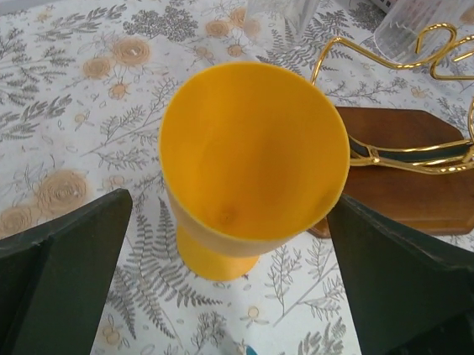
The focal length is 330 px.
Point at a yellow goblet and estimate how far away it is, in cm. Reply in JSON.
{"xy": [254, 141], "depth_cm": 19.0}
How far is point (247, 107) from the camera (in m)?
0.172
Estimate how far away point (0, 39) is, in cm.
34.3
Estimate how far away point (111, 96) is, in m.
0.329
